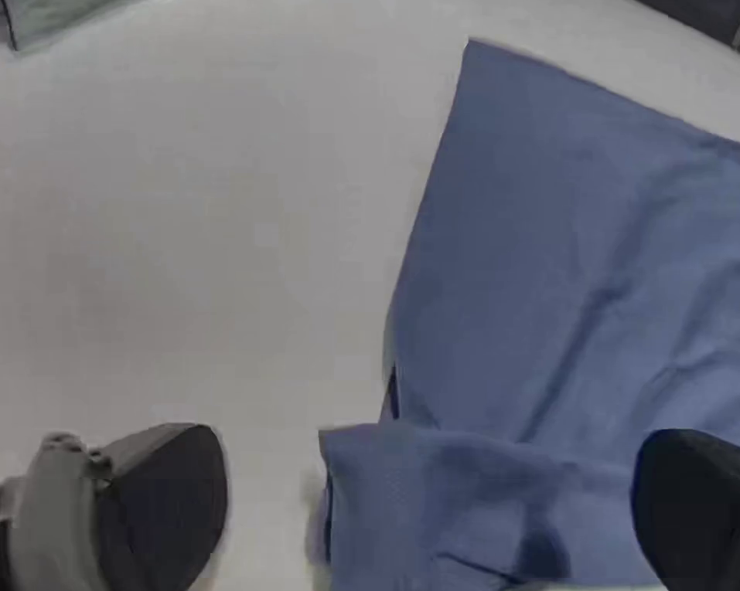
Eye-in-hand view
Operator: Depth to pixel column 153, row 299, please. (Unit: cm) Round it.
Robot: 17 cm
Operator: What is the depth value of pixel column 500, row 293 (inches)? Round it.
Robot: 8 in
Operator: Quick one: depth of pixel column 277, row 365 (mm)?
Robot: 166 mm
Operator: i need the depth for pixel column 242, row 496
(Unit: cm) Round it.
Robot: 14 cm
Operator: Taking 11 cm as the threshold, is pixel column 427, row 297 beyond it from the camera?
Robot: yes
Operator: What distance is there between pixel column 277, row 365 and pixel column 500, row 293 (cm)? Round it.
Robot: 11 cm
